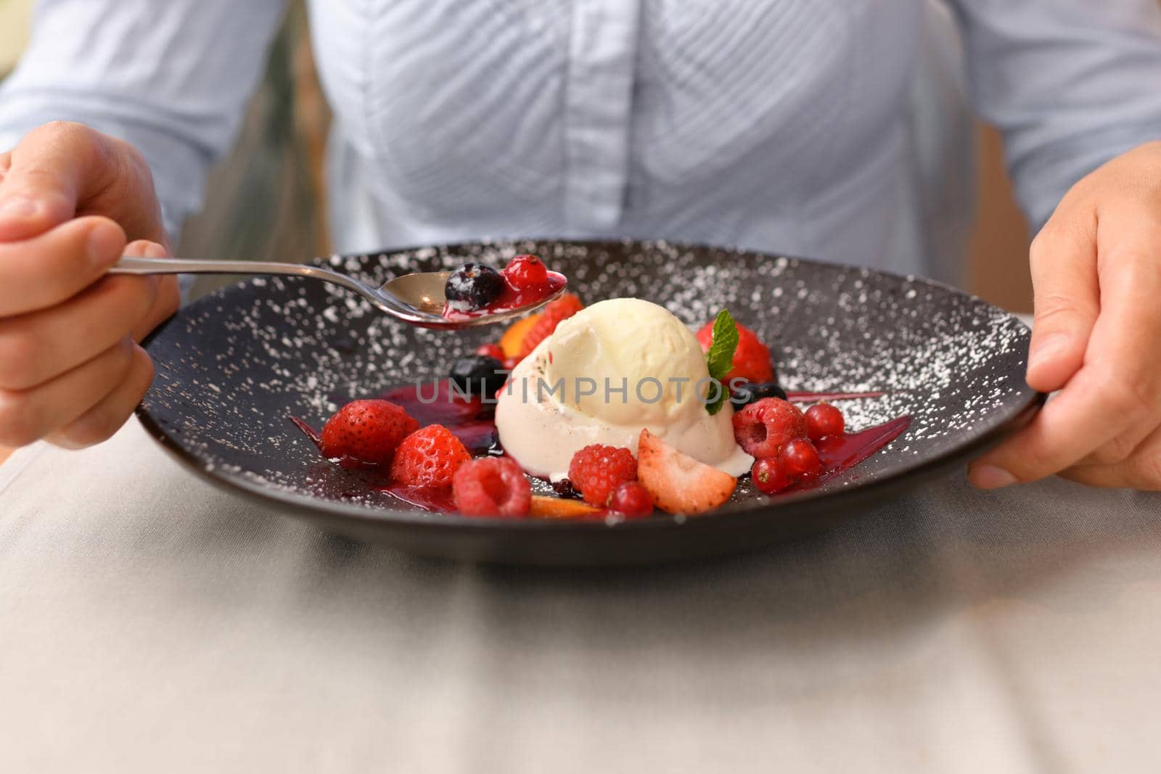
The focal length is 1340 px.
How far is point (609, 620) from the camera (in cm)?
33.4
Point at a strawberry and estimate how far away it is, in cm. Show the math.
Location: (366, 433)
Edge pixels: (319, 447), (413, 419)
Size in the image = sqrt((413 - 319)^2 + (447 - 419)^2) = 98 px
True size ≈ 2.9 cm
Depth = focal length * true size / size in the image = 1340 * 2.9 / 98 = 39.7 cm
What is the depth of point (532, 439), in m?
0.415
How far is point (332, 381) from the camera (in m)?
0.443
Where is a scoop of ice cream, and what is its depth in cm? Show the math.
Location: (614, 391)
Edge pixels: (501, 396), (728, 405)
Size in the image = sqrt((728 - 501)^2 + (405 - 396)^2) = 227 px
True size ≈ 7.0 cm
Depth = focal length * true size / size in the image = 1340 * 7.0 / 227 = 41.3 cm
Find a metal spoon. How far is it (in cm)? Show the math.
Location: (384, 297)
Edge pixels: (116, 262), (559, 297)
Size in the image = sqrt((559 - 116)^2 + (297 - 262)^2) = 444 px
True size ≈ 13.7 cm
Depth = focal length * true size / size in the image = 1340 * 13.7 / 444 = 41.3 cm
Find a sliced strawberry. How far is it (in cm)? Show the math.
Location: (679, 478)
Edge pixels: (638, 454), (723, 503)
Size in the image = sqrt((723 - 638)^2 + (503 - 454)^2) = 98 px
True size ≈ 2.7 cm
Depth = focal length * true size / size in the image = 1340 * 2.7 / 98 = 36.9 cm
